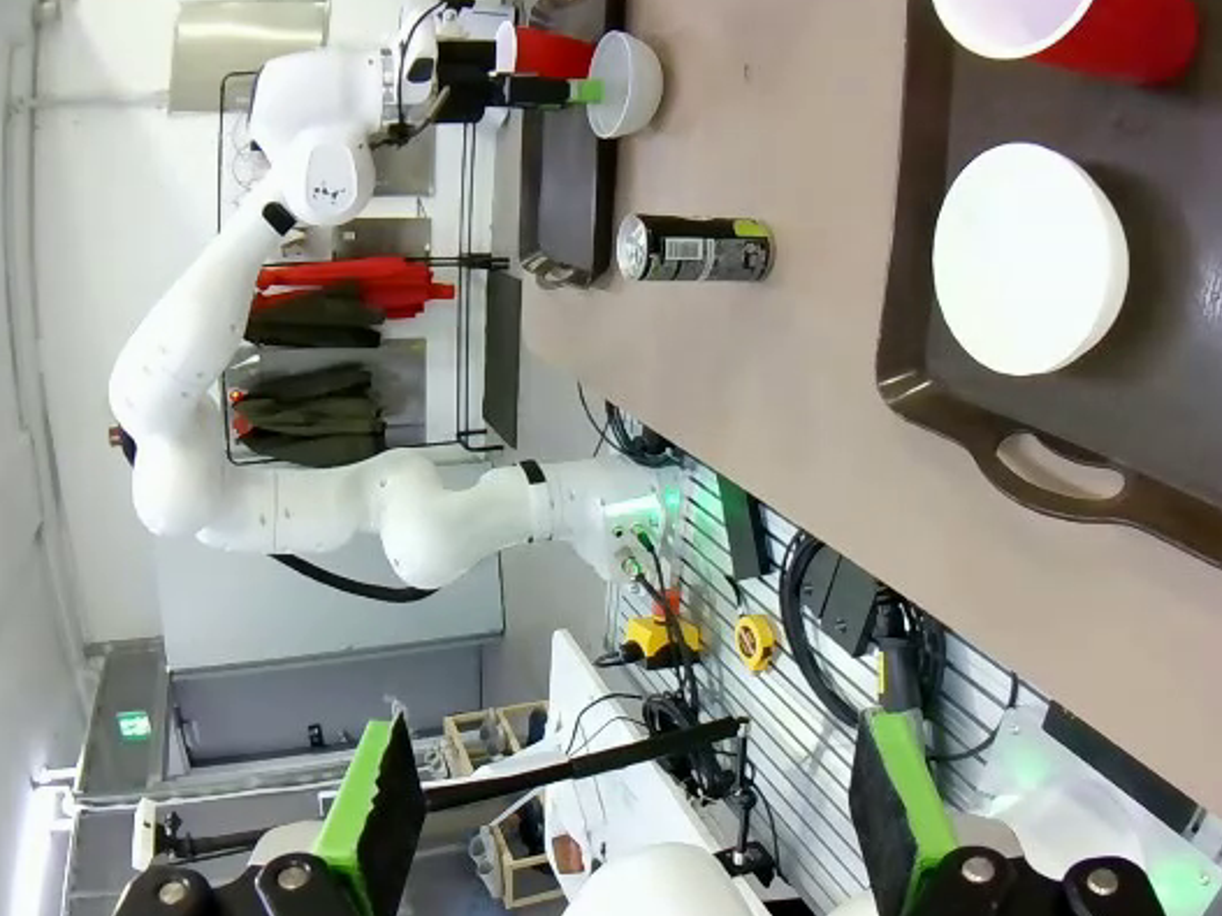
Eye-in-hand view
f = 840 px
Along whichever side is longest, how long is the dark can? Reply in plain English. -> Looks like 12.4 cm.
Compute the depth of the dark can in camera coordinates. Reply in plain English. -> Roughly 60.3 cm.
